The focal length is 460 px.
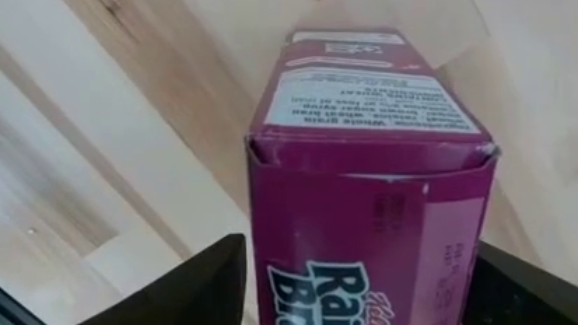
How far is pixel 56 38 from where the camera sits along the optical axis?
19.7 centimetres

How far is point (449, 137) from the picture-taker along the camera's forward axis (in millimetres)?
71

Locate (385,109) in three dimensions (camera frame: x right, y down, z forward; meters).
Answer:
(0.018, -0.010, 0.084)

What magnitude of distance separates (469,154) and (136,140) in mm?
177

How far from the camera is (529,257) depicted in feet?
0.771

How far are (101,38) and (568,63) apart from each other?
0.656 feet

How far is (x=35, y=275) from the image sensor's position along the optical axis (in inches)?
10.12

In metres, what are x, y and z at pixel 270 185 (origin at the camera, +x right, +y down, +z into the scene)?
(-0.003, 0.004, 0.075)

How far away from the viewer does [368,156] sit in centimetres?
7.1

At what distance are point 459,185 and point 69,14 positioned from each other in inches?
7.11

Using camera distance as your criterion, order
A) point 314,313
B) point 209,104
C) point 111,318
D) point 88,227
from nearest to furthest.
point 111,318 < point 314,313 < point 209,104 < point 88,227

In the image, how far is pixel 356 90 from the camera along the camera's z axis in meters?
0.097

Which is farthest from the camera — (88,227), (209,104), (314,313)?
(88,227)

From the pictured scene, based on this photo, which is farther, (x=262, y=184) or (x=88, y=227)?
(x=88, y=227)

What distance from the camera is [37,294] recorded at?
10.35 inches

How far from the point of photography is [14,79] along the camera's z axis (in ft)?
0.676

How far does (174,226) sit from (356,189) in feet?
0.594

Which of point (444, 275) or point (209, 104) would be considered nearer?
point (444, 275)

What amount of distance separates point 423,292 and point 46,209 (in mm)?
215

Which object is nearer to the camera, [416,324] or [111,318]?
[111,318]

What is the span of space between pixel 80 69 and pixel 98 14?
0.086 ft

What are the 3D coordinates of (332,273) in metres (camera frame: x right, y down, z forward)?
(0.008, 0.020, 0.081)

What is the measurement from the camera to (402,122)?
77mm
